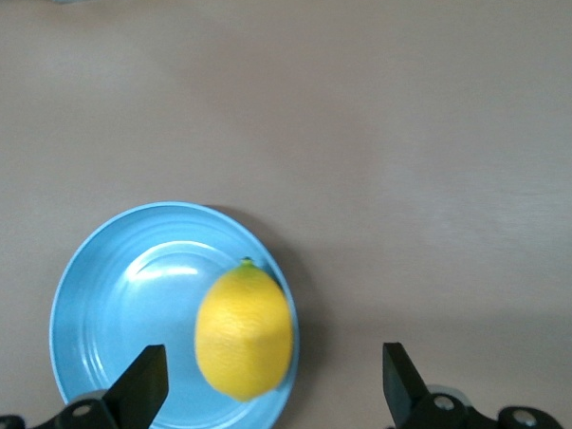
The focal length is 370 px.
Q: How far off are the gripper fingertips from the blue plate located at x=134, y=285? Give it in centimetres.
A: 17.6
Q: What distance along the pointing axis separates the jaws from the lemon? Give it in centimetres.
A: 6.1
Q: Is the closest approach of the TCP's axis to the lemon within 2 centimeters?
A: no
